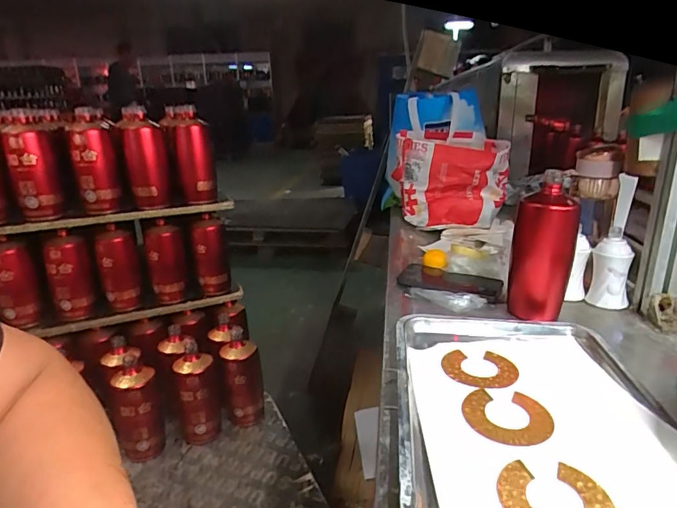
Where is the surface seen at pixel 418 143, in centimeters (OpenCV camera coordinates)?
(19.2, -26.1, 107.8)

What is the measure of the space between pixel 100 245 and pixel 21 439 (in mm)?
839

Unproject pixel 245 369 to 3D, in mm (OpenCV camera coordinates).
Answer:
(-194, 242, 973)

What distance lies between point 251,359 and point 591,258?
0.676 metres

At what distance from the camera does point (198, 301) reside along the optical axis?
43.71 inches

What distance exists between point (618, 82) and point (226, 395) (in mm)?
1595

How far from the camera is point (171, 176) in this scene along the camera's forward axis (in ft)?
3.413

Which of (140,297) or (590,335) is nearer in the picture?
(590,335)

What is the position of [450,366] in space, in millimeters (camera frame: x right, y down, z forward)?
(130, 131, 525)

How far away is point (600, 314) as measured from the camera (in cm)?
69.8

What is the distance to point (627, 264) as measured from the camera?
0.679 metres

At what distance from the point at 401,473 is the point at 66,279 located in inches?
35.70

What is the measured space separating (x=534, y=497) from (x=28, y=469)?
1.114 ft

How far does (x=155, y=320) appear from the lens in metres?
1.115

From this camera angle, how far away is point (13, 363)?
0.296 m

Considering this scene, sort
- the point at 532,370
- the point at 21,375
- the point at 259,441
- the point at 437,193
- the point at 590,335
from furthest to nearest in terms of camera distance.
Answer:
the point at 437,193 → the point at 259,441 → the point at 590,335 → the point at 532,370 → the point at 21,375

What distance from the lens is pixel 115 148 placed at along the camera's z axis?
1.026m

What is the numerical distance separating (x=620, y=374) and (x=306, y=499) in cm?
55.6

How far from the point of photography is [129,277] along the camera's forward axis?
1081 mm

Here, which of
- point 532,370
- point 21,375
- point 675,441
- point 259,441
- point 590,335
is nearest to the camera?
point 21,375

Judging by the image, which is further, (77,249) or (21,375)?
(77,249)

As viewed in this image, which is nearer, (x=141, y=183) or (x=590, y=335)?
(x=590, y=335)

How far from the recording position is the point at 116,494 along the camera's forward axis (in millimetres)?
266
